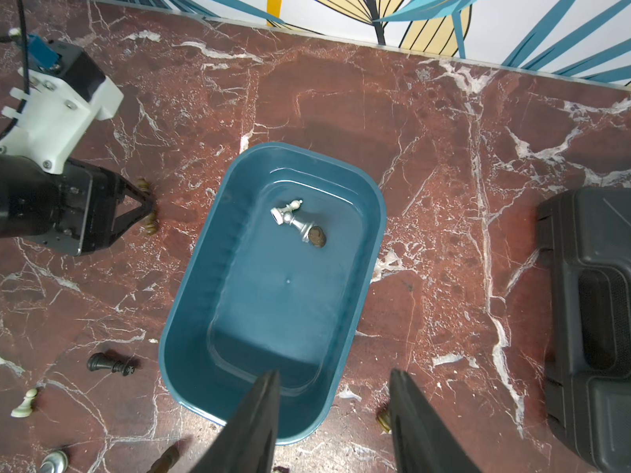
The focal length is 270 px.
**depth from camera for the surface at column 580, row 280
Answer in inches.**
The surface at column 580, row 280 sits about 9.9 inches away.

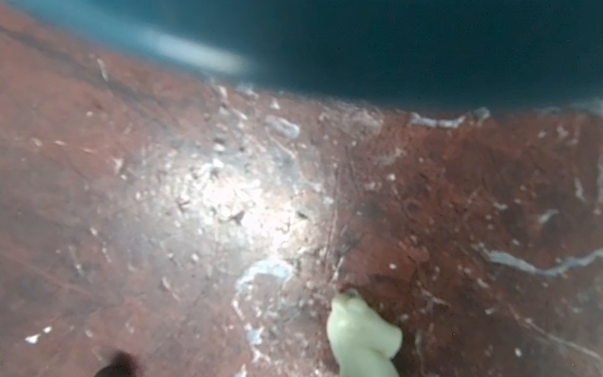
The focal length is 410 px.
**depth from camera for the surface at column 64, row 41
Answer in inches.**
The surface at column 64, row 41 sits about 3.9 inches away.

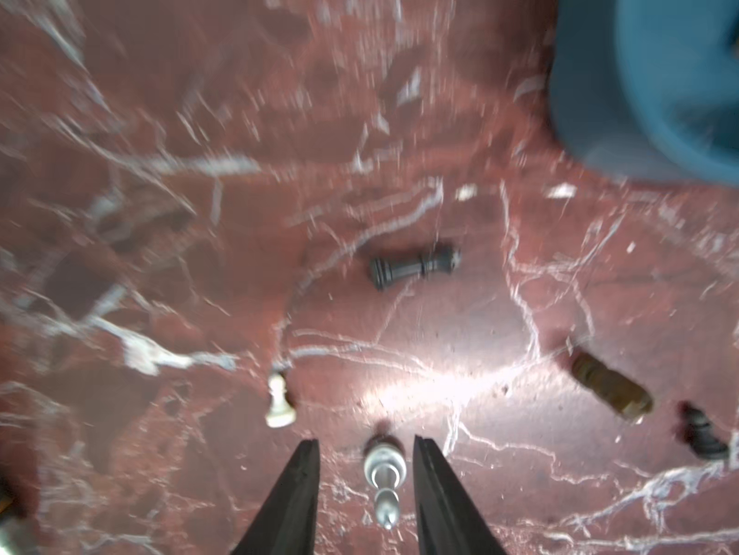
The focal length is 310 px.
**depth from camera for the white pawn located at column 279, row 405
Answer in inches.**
The white pawn located at column 279, row 405 sits about 6.8 inches away.

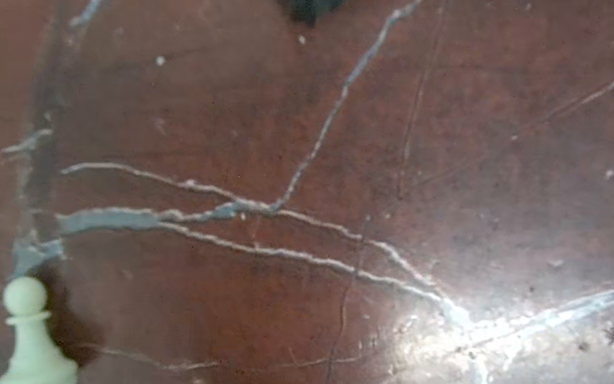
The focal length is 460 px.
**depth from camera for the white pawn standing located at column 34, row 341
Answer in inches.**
The white pawn standing located at column 34, row 341 sits about 3.6 inches away.

